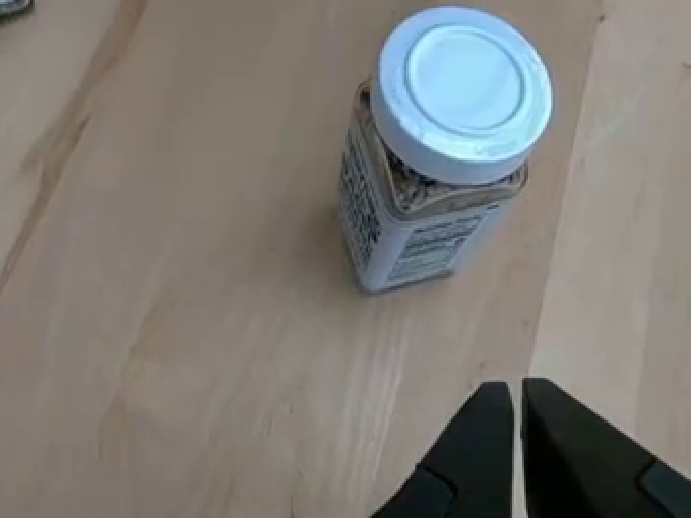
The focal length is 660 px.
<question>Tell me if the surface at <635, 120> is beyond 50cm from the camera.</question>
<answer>nope</answer>
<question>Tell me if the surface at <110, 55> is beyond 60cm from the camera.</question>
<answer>nope</answer>
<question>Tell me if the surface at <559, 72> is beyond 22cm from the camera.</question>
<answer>yep</answer>
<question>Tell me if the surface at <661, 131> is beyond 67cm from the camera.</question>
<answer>nope</answer>
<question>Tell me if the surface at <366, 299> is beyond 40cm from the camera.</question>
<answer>nope</answer>
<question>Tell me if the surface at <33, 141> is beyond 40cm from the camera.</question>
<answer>nope</answer>
